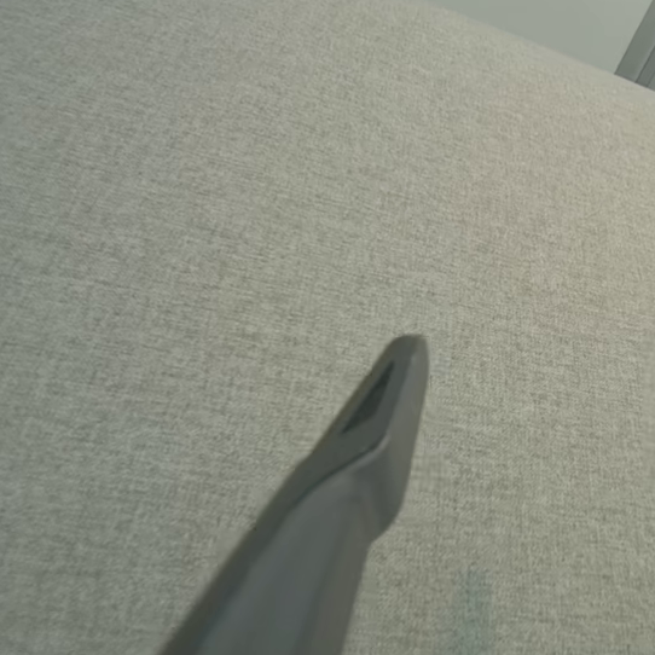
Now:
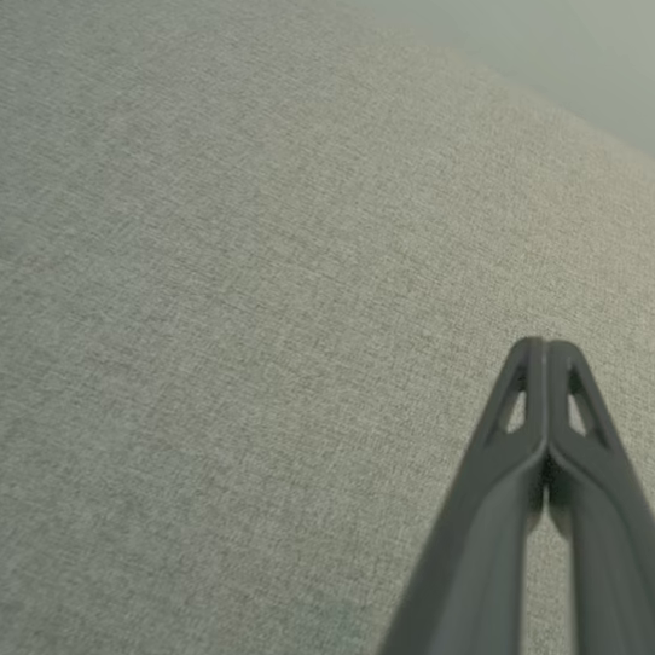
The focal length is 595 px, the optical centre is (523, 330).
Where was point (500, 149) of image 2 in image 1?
[343, 67]
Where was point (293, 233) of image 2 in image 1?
[54, 233]
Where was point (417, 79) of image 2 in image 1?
out of view
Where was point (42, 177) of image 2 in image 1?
out of view
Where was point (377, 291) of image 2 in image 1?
[181, 288]
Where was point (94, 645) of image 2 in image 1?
out of view
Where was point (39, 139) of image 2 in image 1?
out of view
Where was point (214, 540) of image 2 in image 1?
out of view
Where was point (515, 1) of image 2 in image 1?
out of view
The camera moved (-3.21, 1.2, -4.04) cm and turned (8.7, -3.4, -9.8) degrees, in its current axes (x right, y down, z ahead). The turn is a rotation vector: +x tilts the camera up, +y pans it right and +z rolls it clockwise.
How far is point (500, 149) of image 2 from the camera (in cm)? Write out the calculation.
In image 1: (343, 67)
Lens distortion: small
Without the rotation = (343, 67) rotated by (-8.7, 3.4, 9.8) degrees = (426, 150)
Parallax in x = 426 - 500 = -74 px
Pixels from centre = 426 - 523 = -97 px
Depth = (focal length × move right - pixels from centre × move ahead) / parallax = (595 × (-3.21) - (-97) × (-4.04)) / (-74) = (-1909.95 - 391.88) / (-74) = -2301.83 / (-74) = 31.1 cm
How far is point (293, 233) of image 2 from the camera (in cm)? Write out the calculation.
In image 1: (54, 233)
Lens distortion: too large to triangulate
Depth ≈ 20.9 cm
